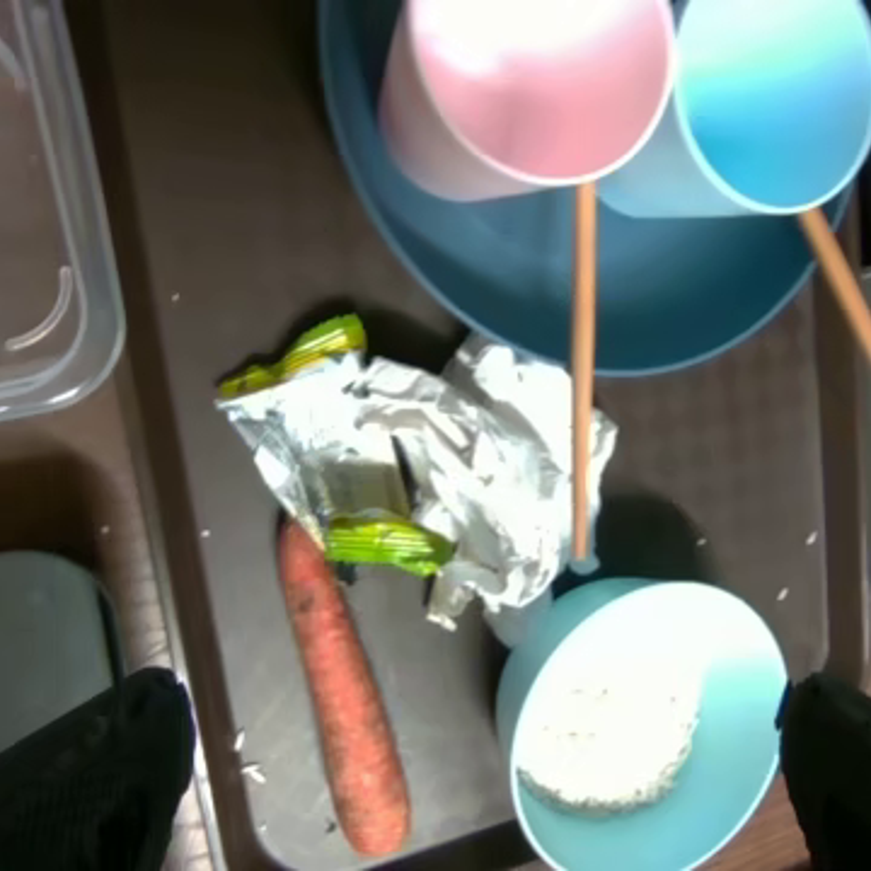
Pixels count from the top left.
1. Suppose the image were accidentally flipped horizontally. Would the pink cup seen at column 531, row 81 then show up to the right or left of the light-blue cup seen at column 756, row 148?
Right.
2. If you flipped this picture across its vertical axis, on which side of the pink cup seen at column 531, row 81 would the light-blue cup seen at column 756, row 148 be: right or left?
Left.
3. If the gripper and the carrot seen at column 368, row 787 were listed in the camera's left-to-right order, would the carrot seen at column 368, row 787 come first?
Yes.
